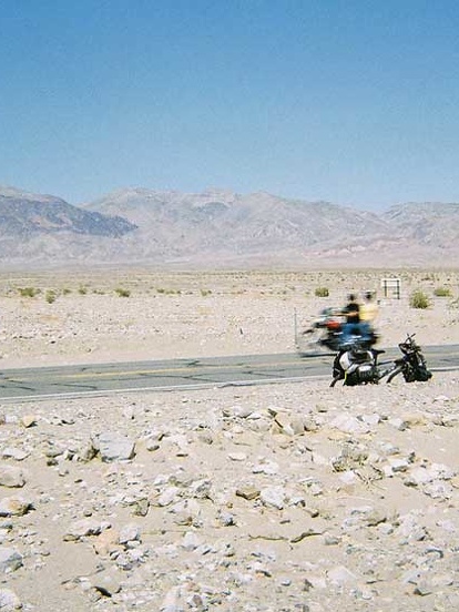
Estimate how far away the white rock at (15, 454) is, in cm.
873.4
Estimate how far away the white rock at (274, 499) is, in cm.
787.1
